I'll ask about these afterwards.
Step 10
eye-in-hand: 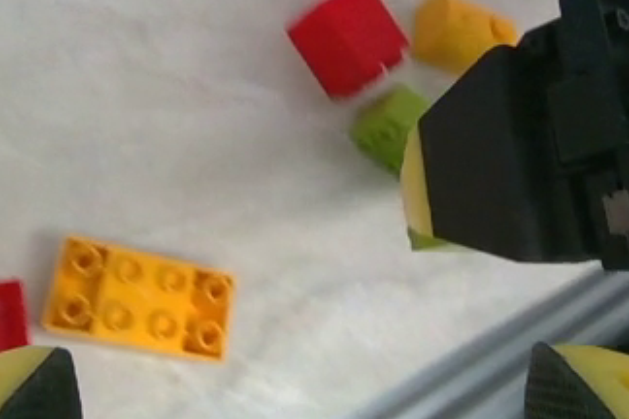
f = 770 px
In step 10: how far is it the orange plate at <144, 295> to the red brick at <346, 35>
That's roughly 0.14 meters.
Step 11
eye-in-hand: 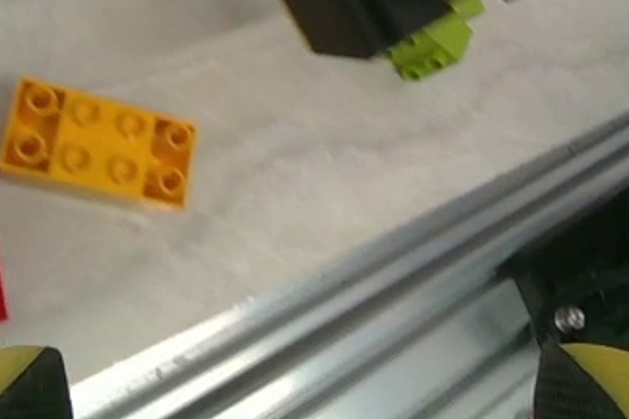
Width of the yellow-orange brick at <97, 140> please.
Somewhere near 0.03 meters.
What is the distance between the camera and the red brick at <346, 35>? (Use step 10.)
I'd say 0.33 meters.
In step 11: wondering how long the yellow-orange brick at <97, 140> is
Around 0.06 meters, longest side.
